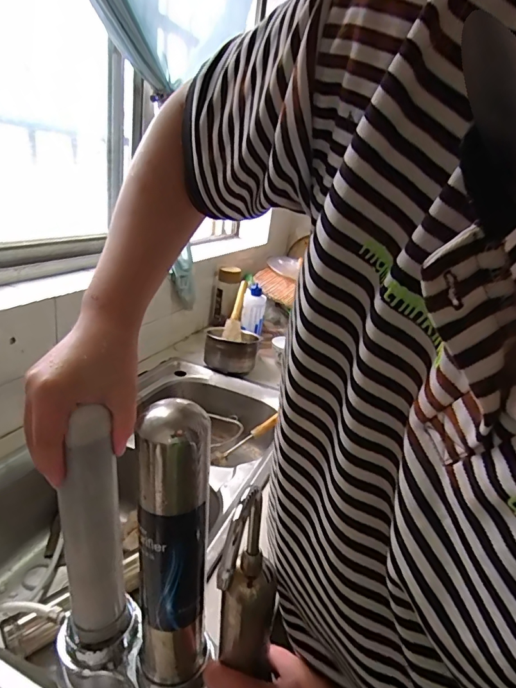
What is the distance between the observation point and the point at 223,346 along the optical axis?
1.03m

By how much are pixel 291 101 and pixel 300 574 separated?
324mm

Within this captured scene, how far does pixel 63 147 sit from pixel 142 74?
260mm

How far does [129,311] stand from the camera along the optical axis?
13.80 inches

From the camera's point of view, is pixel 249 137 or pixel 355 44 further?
pixel 249 137

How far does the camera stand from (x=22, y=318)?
71.7cm

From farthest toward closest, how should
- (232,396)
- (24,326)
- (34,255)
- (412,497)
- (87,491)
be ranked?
1. (232,396)
2. (34,255)
3. (24,326)
4. (87,491)
5. (412,497)

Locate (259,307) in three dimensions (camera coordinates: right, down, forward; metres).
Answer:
(0.004, -0.101, 1.164)

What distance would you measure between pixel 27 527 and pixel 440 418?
29.70 inches

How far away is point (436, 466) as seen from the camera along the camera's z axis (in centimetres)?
20.3

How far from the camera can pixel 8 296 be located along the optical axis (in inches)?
31.18

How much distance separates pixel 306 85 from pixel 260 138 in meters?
0.06

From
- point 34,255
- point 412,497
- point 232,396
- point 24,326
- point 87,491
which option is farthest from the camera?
point 232,396

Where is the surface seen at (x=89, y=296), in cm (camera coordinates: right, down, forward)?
(-14.1, -4.0, 34.8)

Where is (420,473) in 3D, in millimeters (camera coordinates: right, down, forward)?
(81, 65, 209)

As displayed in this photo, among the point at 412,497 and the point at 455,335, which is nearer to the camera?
the point at 455,335

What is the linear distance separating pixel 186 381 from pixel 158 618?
2.415ft

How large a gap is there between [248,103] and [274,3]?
1.58 m

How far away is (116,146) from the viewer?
102.6cm

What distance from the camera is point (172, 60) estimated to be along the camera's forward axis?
128.0 centimetres

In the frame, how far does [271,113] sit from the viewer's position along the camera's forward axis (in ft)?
0.91

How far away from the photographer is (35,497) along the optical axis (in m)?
0.71

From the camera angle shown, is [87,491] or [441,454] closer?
[441,454]
